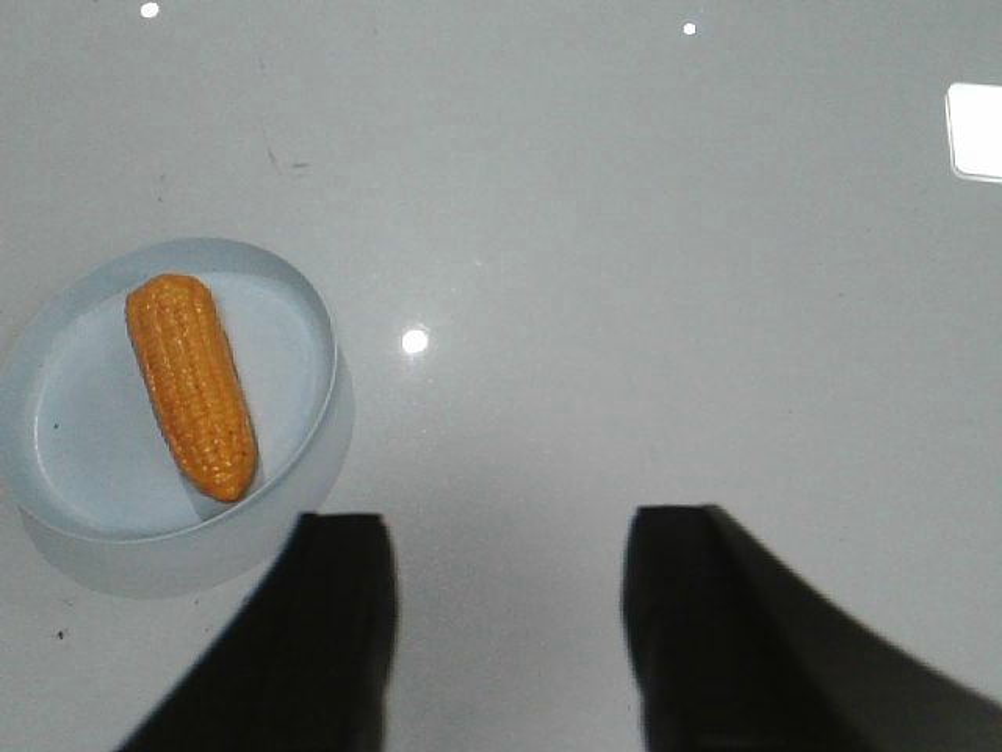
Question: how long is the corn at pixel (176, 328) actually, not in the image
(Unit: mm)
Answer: I'd say 131 mm.

